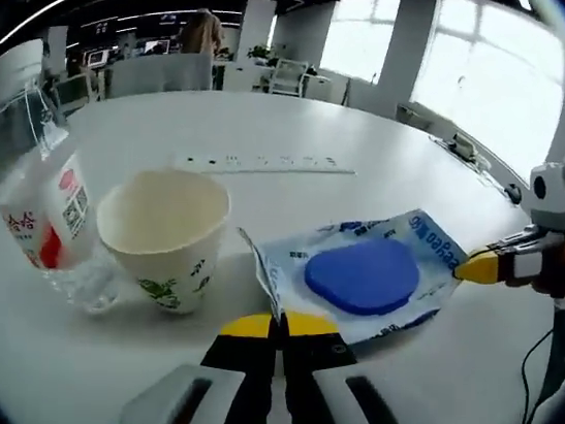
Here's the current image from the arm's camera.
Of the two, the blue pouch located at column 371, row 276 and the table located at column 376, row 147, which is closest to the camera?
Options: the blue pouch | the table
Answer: the blue pouch
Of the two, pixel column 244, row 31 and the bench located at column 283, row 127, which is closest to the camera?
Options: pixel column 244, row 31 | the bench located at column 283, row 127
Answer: the bench located at column 283, row 127
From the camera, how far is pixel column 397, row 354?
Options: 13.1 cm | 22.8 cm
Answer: 13.1 cm
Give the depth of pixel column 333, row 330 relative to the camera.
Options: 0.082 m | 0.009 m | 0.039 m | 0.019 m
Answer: 0.082 m
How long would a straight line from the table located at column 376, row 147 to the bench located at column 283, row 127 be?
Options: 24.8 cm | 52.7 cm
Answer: 24.8 cm
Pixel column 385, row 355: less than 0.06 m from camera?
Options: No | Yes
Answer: No
